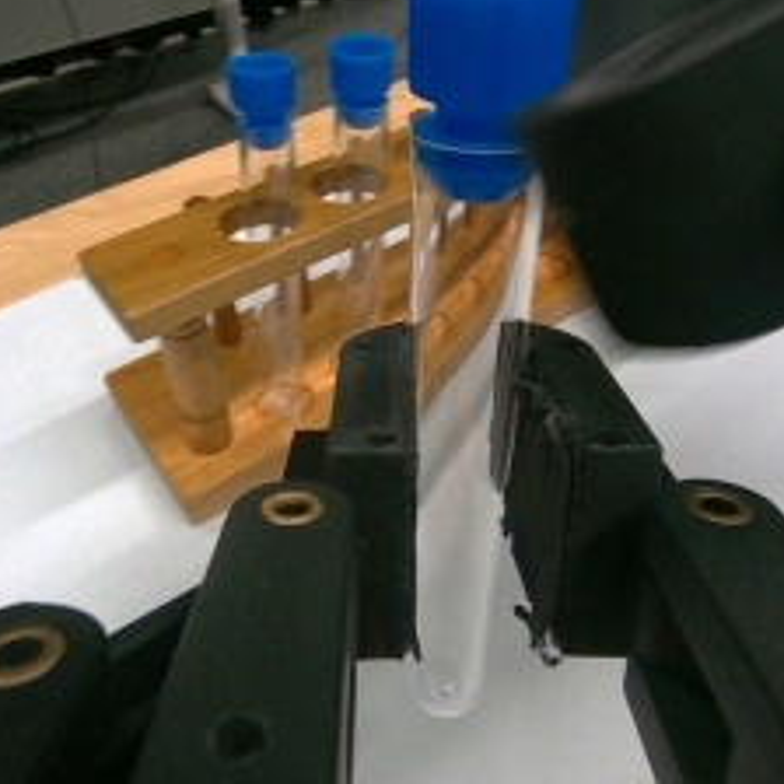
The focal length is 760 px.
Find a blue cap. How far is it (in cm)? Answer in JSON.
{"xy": [260, 71], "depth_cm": 18.1}
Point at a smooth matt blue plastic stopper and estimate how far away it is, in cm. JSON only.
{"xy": [358, 50], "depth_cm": 18.9}
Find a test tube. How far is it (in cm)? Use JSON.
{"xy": [260, 218], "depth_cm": 20.8}
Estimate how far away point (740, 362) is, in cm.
28.3
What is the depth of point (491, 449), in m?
0.085
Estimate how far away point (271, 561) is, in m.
0.064
